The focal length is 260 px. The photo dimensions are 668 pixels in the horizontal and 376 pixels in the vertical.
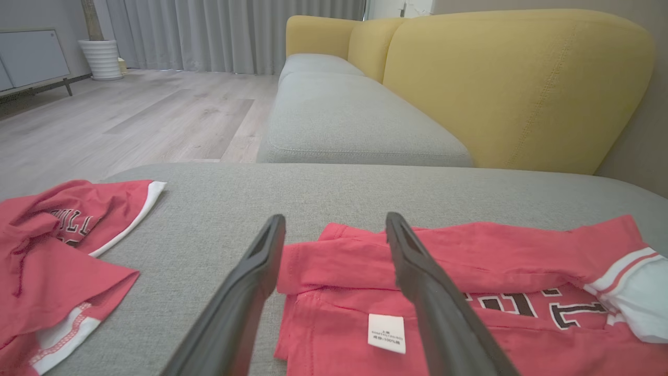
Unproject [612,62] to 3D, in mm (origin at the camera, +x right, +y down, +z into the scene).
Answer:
(589, -290, 498)

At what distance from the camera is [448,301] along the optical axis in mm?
65

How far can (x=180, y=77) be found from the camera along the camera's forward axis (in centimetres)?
289.5

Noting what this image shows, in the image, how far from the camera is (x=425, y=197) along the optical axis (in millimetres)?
358

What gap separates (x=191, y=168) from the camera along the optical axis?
1.350 feet

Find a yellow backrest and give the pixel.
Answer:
(511,83)

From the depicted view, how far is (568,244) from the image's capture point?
0.803 feet

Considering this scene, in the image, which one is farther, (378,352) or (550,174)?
(550,174)

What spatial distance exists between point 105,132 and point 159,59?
7.978ft

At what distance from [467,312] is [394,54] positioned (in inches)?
61.08

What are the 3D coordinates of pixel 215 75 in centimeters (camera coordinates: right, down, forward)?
(-144.2, -151.3, 307.4)

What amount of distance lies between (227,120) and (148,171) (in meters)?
1.495

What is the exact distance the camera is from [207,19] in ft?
9.857

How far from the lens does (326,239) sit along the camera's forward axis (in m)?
0.241

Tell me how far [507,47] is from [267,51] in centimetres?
334.2

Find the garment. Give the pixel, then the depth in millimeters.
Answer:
(469, 261), 233 millimeters

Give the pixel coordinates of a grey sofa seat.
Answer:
(339, 115)

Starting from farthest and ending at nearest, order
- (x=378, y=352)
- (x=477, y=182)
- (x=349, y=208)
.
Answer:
(x=477, y=182) > (x=349, y=208) > (x=378, y=352)

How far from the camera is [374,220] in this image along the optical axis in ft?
1.007

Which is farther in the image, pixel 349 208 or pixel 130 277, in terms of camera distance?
pixel 349 208
